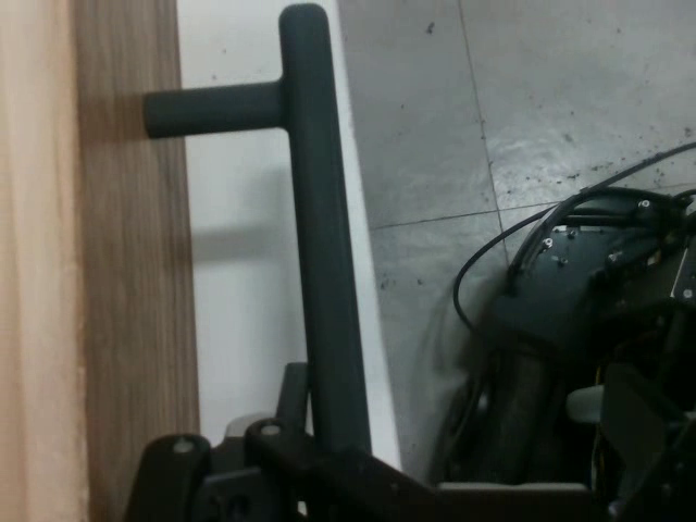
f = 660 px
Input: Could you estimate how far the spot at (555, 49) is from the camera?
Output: roughly 34.0 inches
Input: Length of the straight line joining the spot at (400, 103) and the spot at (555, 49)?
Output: roughly 8.5 inches
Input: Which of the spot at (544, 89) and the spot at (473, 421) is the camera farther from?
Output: the spot at (544, 89)
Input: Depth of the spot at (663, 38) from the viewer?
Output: roughly 34.1 inches
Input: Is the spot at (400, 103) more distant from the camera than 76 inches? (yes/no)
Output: no
